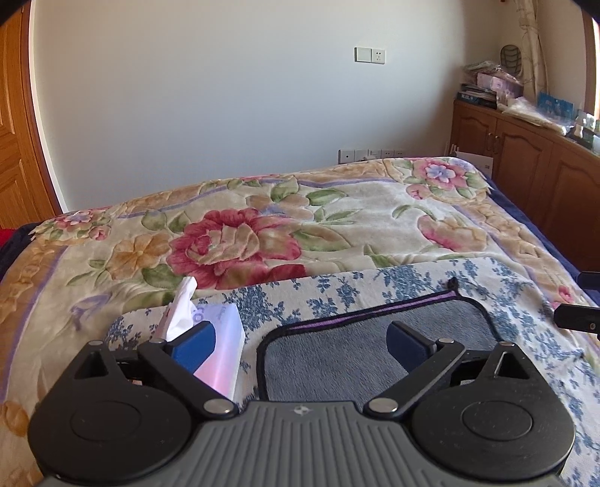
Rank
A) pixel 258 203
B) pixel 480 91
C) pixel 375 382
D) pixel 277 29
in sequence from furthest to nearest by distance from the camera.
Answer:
pixel 480 91
pixel 277 29
pixel 258 203
pixel 375 382

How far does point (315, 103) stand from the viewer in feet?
4.287

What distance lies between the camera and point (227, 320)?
283 millimetres

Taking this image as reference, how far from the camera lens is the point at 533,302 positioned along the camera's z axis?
12.96 inches

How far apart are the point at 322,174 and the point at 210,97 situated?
2.981ft

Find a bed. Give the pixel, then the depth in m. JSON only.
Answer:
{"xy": [338, 232], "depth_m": 0.558}

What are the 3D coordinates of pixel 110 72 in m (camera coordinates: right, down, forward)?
(-1.007, -0.978, 0.942)

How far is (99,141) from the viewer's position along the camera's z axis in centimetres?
115.3

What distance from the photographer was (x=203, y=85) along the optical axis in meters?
1.140

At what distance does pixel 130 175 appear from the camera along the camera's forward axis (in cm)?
132.6

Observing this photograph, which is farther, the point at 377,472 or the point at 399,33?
the point at 399,33

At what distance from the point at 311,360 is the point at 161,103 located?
1451 mm

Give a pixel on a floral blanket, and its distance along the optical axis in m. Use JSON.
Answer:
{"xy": [239, 247], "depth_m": 0.528}

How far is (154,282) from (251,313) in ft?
0.707

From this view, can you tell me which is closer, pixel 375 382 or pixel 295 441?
pixel 295 441

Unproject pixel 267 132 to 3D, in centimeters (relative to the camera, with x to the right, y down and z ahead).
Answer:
(-18.3, -67.0, 136.2)

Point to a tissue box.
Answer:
(221,344)

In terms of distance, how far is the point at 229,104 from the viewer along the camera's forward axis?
1.230 m

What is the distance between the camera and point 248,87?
3.924ft

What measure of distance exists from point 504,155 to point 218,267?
146.0 centimetres
